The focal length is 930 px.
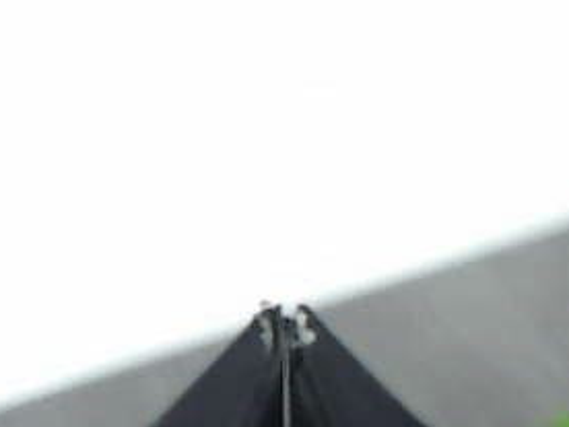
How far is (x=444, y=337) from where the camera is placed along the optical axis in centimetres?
84.2

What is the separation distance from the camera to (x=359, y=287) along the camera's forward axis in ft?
2.980

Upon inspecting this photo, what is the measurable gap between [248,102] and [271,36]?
5.9 centimetres

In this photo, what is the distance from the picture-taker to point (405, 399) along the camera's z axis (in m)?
0.789

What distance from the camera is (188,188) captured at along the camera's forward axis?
2.612 feet

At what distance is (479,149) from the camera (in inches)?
34.56

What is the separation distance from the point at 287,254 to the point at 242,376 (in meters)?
0.752

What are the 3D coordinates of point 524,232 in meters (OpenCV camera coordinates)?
(0.243, 0.018, 0.952)

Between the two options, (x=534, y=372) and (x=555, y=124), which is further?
(x=555, y=124)

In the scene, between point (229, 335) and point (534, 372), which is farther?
point (229, 335)

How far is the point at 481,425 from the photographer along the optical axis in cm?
74.7

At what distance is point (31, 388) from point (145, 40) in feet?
1.069

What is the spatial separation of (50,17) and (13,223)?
0.564 feet

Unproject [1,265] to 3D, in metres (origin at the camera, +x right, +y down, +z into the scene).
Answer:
(-0.232, 0.042, 0.771)

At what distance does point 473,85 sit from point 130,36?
0.315 m

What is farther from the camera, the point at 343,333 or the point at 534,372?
the point at 343,333

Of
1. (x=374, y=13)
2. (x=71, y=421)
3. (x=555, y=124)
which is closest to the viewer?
(x=374, y=13)

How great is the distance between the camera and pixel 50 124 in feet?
2.409

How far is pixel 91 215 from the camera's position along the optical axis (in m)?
0.778

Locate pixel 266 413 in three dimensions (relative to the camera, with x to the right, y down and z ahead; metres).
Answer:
(-0.002, 0.023, 0.112)

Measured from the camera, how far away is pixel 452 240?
92.0 cm

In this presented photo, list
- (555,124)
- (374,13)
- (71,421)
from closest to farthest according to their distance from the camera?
(374,13) → (71,421) → (555,124)

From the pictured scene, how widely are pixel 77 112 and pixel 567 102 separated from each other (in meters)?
0.459
